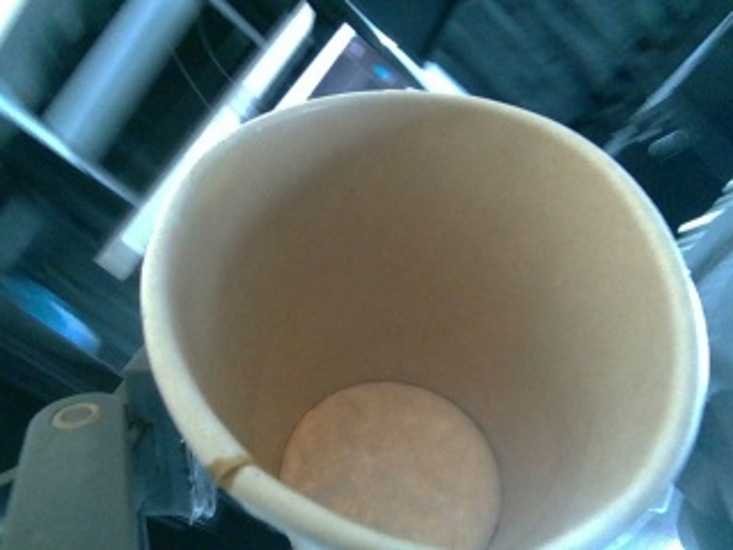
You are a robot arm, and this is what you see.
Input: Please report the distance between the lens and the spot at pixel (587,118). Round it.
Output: Around 255 cm
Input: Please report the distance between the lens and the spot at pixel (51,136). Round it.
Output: Around 172 cm
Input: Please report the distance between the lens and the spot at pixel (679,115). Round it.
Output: Around 250 cm
